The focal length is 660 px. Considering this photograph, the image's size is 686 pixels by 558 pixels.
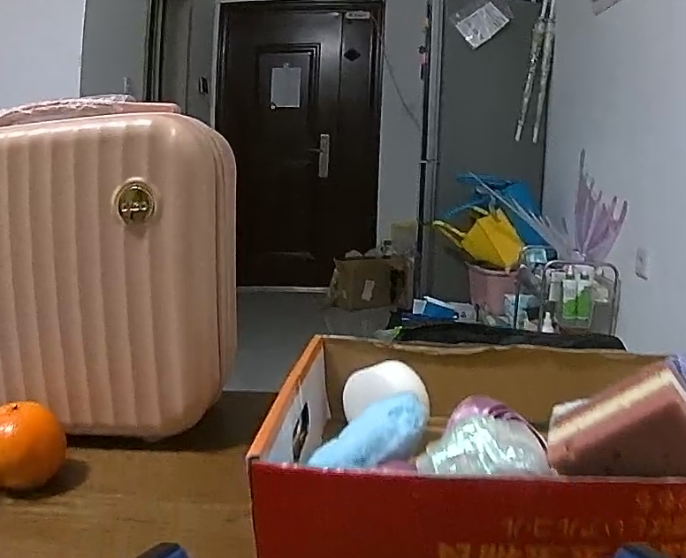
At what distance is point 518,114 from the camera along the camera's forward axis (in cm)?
290.1

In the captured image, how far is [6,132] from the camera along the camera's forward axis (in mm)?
417

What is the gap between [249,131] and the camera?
15.467ft

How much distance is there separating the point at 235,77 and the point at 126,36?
5.703 ft

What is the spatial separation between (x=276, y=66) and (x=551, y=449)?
4.670 m

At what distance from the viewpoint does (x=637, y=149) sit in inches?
71.93

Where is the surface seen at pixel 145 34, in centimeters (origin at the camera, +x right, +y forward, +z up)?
(-104.0, 321.0, 130.2)

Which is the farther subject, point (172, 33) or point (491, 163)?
point (172, 33)

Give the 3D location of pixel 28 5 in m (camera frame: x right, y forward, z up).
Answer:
(-1.327, 2.404, 1.193)

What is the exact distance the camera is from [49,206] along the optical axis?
421mm

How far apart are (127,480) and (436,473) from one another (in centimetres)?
22.7

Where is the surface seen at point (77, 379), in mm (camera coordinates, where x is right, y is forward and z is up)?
(-191, 442, -66)

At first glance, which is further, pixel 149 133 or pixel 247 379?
pixel 247 379

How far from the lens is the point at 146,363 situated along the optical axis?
44.0 cm

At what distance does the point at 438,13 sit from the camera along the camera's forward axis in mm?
2829

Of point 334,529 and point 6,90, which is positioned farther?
point 6,90

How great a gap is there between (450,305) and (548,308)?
0.991 m

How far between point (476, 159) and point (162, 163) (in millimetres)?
2667

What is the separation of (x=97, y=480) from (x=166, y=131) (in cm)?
23.2

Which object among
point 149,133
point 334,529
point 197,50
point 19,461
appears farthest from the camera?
point 197,50

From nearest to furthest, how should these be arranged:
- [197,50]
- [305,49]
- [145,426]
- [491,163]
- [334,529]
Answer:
1. [334,529]
2. [145,426]
3. [491,163]
4. [197,50]
5. [305,49]

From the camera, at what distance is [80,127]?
414 mm

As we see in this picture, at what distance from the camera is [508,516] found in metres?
0.275
